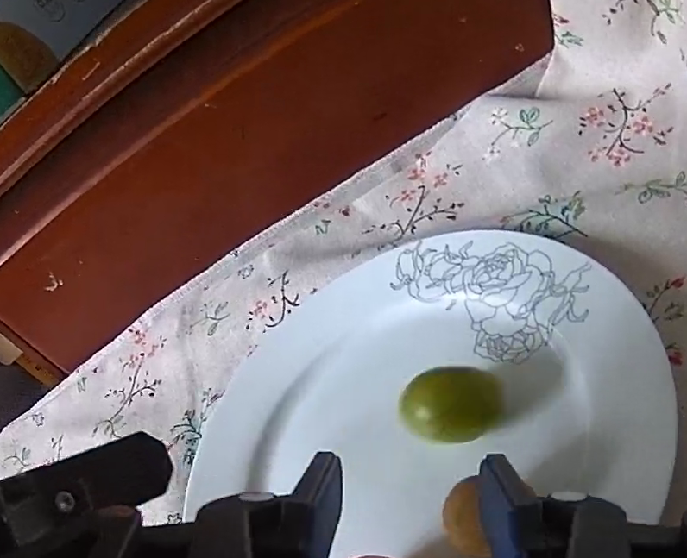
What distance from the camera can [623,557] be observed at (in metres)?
0.072

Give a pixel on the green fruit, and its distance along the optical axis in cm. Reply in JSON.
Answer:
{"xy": [452, 404], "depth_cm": 21.9}

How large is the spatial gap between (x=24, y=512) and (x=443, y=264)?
7.97 inches

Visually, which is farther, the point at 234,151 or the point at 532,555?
the point at 234,151

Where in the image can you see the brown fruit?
(463, 518)

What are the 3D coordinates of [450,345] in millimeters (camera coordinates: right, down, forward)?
(43, 27, 258)

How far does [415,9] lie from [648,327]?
0.203m

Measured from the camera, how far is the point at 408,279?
287mm

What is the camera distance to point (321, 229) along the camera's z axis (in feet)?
1.211

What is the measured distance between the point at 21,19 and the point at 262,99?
5.96 inches

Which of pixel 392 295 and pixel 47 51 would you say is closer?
pixel 392 295

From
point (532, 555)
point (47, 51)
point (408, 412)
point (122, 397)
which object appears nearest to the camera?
point (532, 555)

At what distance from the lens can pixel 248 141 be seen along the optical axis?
348 mm

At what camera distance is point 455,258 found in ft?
0.910

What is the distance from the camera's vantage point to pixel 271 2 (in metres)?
0.298

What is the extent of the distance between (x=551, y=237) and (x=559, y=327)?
2.06 inches

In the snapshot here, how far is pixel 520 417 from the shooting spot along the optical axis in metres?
0.218

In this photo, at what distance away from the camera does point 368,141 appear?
0.359 meters

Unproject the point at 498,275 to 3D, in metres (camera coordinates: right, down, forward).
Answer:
(0.063, -0.002, 0.259)
